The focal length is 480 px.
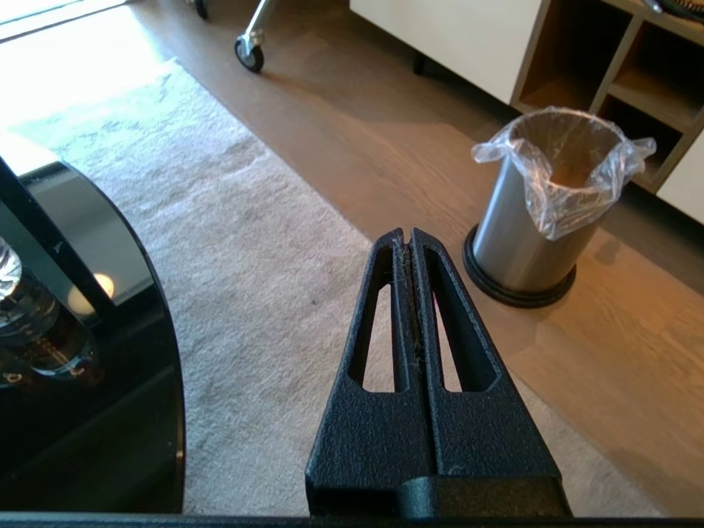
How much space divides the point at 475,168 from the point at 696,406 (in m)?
0.68

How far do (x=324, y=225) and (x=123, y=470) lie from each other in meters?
0.77

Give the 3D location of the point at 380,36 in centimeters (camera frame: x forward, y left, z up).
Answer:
(156.3, -9.2, 73.9)

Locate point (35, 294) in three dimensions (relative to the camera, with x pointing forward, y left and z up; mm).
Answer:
(408, 267, -26)

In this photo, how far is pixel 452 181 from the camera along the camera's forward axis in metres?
1.15

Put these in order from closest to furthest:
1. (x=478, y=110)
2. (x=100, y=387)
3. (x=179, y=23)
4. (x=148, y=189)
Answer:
(x=100, y=387) < (x=148, y=189) < (x=478, y=110) < (x=179, y=23)

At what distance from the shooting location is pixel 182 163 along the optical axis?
1.17 metres

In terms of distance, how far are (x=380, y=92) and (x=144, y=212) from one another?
0.72 metres

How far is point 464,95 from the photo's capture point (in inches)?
53.18

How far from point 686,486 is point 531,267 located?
42.2cm

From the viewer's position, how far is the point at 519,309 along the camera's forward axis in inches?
36.53

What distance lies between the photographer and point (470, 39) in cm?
113.6

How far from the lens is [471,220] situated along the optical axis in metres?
1.07

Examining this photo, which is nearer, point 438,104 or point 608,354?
point 608,354

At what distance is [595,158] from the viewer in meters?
0.80

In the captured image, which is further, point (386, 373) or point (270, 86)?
point (270, 86)

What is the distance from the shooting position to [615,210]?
3.543 feet
